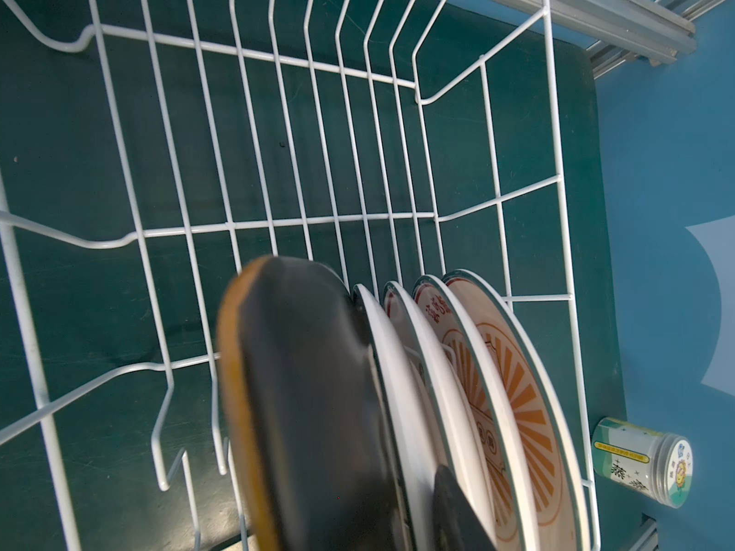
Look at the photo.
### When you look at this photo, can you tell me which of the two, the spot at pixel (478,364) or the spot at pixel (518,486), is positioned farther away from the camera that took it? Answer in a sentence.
The spot at pixel (478,364) is the farther one.

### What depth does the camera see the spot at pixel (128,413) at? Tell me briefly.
Depth: 0.199 metres.

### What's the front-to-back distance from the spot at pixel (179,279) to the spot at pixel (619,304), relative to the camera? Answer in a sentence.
I'd say 0.286 metres.

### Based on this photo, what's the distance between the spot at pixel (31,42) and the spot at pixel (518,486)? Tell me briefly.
Straight line: 0.325 metres.

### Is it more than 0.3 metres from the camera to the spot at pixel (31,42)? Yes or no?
No

